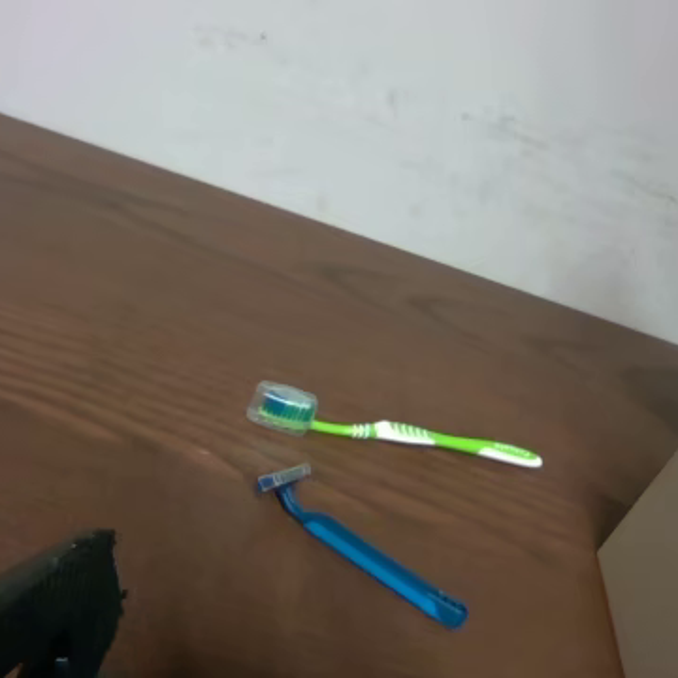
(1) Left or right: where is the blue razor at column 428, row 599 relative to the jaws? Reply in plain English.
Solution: To line up with the blue razor at column 428, row 599, the gripper must shift right.
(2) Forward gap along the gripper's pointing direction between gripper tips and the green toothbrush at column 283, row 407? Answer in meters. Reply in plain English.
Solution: Only counting the approach direction, the green toothbrush at column 283, row 407 is forward of the fingertip plane by 0.218 m.
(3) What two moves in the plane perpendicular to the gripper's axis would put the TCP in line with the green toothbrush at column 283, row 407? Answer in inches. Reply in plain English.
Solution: In the gripper's own frame, pointing the fingers straight at the green toothbrush at column 283, row 407 calls for a shift of 2.5 in left and 4.4 in down.
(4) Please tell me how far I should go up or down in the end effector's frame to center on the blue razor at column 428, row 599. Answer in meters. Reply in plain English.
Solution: In the gripper's own frame, the vertical correction needed to align with the blue razor at column 428, row 599 is 0.158 m down.
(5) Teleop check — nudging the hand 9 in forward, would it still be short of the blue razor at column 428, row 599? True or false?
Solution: False.
